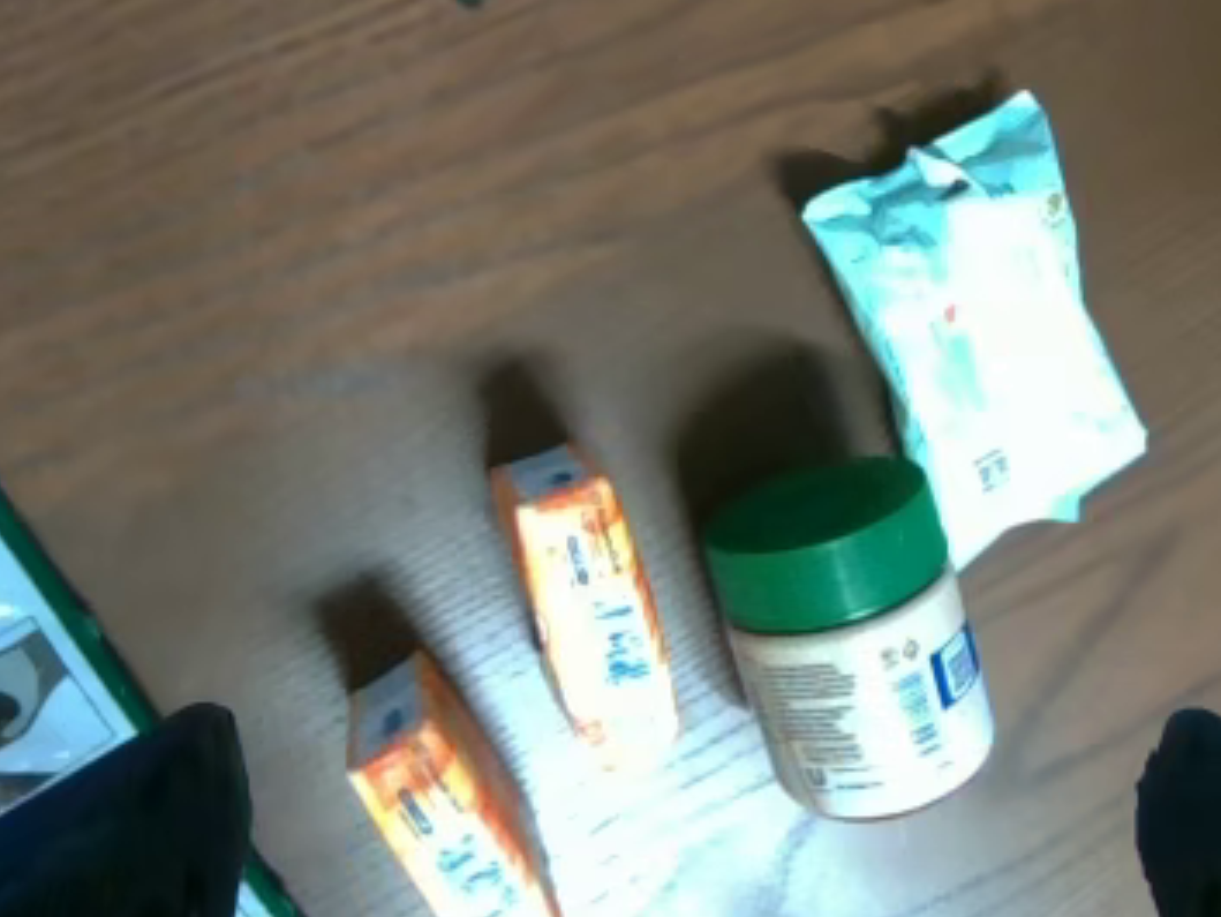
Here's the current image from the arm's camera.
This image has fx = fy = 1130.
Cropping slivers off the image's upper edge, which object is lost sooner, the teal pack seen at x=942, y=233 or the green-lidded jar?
The teal pack

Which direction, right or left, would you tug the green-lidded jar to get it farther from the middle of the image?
Right

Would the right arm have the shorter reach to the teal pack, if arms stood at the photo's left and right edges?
Yes

